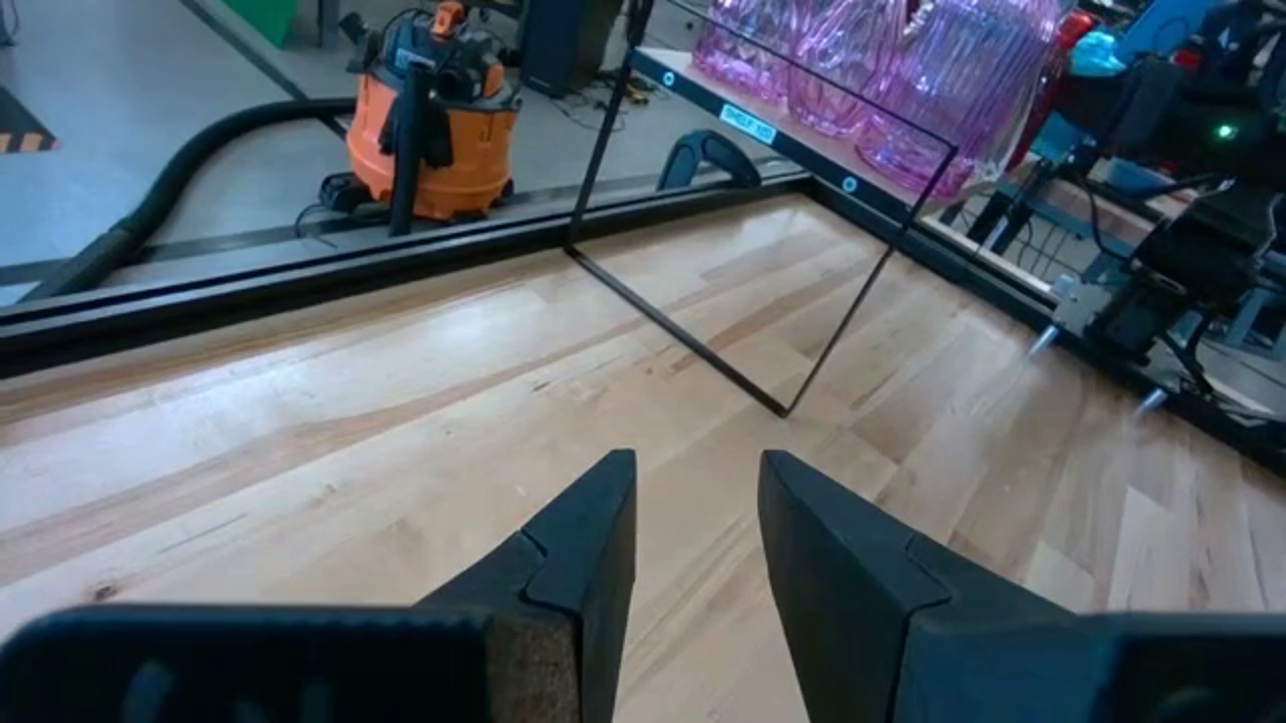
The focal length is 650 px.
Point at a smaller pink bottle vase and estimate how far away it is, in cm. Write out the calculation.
Pixel: (865, 37)
Opposite edges: (802, 40), (881, 74)
Size in the image = √((881 − 802)² + (74 − 40)²) = 86 px
Actual size ≈ 5.0 cm
Depth = focal length × actual size / size in the image = 650 × 5.0 / 86 = 37.8 cm
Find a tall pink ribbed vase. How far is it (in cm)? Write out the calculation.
Pixel: (957, 81)
Opposite edges: (902, 44), (1014, 115)
Size in the image = √((1014 − 902)² + (115 − 44)²) = 133 px
Actual size ≈ 6.9 cm
Depth = focal length × actual size / size in the image = 650 × 6.9 / 133 = 33.7 cm
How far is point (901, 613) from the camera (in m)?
0.060
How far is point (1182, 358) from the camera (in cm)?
62.6
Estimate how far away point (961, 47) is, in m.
0.324
